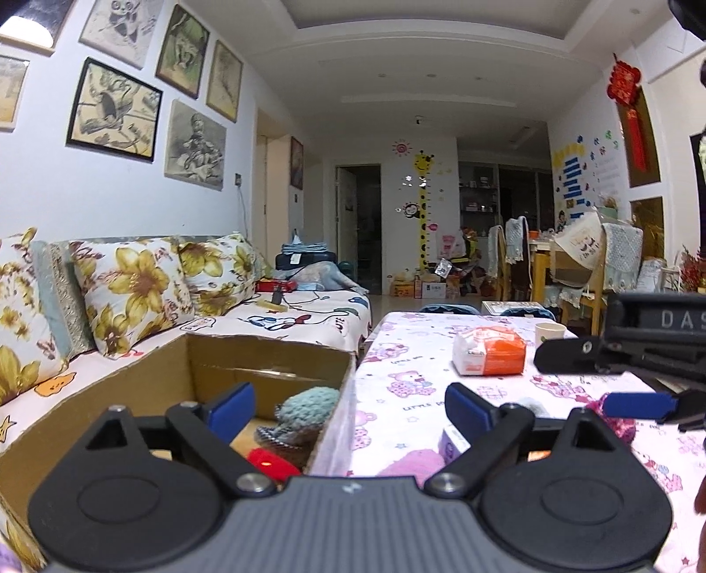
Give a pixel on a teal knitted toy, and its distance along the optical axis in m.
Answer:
(304, 407), 0.265 m

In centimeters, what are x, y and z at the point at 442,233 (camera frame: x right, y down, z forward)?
(116.5, -97.4, 403.1)

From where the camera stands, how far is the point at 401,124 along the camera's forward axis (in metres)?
3.51

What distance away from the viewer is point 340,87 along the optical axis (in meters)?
2.57

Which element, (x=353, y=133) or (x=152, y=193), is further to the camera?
(x=353, y=133)

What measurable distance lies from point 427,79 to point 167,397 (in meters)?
3.10

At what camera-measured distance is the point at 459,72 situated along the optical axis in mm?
2157

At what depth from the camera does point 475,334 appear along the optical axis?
0.55m

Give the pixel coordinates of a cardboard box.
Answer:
(264, 352)

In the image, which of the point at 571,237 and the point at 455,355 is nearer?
the point at 455,355

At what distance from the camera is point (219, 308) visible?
1332 millimetres

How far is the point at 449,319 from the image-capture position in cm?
97.4

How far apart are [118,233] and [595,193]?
3207 mm

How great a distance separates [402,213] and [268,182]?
6.055 feet

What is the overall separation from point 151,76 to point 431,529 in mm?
1782

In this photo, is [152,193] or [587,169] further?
[587,169]

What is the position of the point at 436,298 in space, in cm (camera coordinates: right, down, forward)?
(104.3, -14.7, 396.3)

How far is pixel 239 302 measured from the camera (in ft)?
4.95

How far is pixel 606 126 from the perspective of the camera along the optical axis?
168.3 centimetres

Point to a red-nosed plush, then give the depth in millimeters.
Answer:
(267, 463), 209 millimeters
